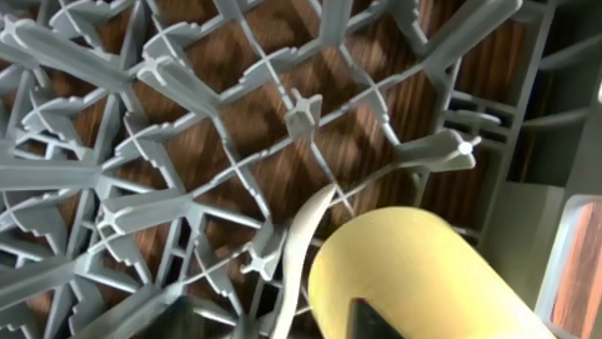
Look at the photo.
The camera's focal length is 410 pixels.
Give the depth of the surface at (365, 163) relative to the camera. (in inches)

around 8.6 inches

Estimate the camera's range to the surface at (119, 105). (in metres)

around 0.205 metres

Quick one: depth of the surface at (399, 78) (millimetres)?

around 210 millimetres

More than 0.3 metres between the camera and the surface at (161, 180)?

no

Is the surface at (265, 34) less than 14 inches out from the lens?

yes

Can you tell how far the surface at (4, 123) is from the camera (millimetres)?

around 206 millimetres

